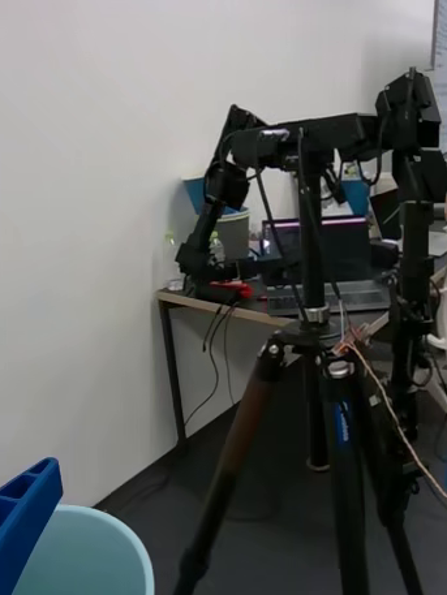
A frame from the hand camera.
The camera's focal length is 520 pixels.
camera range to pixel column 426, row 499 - 1.68 m
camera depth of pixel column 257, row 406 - 0.79 m
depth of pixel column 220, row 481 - 0.84 m
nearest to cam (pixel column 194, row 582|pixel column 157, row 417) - pixel column 194, row 582
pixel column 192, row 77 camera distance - 1.83 m
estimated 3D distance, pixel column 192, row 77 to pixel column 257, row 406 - 1.41 m
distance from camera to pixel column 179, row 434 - 2.04 m
